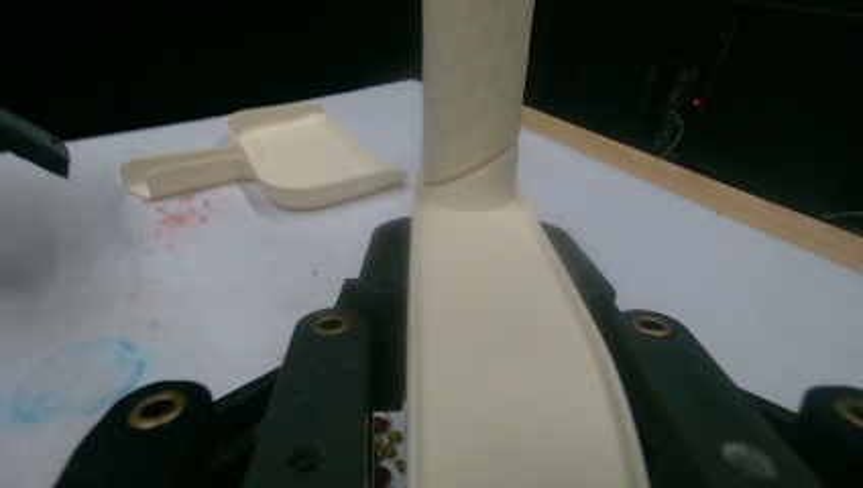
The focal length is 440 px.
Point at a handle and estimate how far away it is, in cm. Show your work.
Location: (159, 177)
Endpoints: (124, 182), (247, 164)
Size in pixels = sqrt((247 - 124)^2 + (182 - 164)^2) = 124 px
Real size: about 8.6 cm
Distance = focal length * real size / size in pixels = 440 * 8.6 / 124 = 30.5 cm
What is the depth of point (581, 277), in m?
0.084
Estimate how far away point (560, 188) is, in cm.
35.1
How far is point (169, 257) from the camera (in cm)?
26.6
